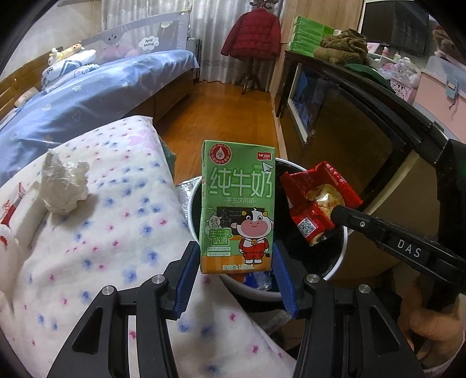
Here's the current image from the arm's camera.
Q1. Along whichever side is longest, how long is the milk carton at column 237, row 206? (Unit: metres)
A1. I'd say 0.081 m.

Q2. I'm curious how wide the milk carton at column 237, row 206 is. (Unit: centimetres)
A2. Just about 4.5 cm.

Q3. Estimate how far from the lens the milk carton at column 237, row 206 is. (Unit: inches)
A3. That's 4.3 in.

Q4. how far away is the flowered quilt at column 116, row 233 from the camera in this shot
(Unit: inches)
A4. 5.5 in from the camera.

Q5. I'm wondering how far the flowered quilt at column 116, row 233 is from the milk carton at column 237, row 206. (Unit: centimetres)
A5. 11.9 cm

